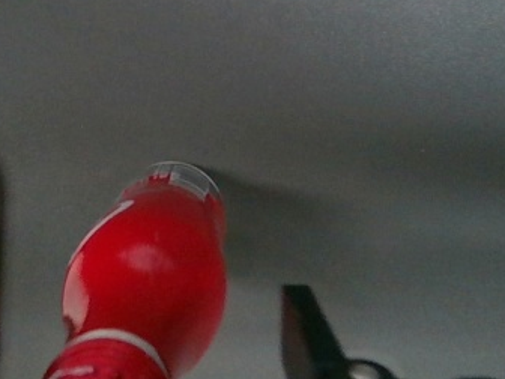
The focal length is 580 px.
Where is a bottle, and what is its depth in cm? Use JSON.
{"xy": [139, 315], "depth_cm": 14.2}
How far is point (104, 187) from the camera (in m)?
0.293
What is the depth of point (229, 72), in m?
0.287
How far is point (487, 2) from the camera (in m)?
0.278
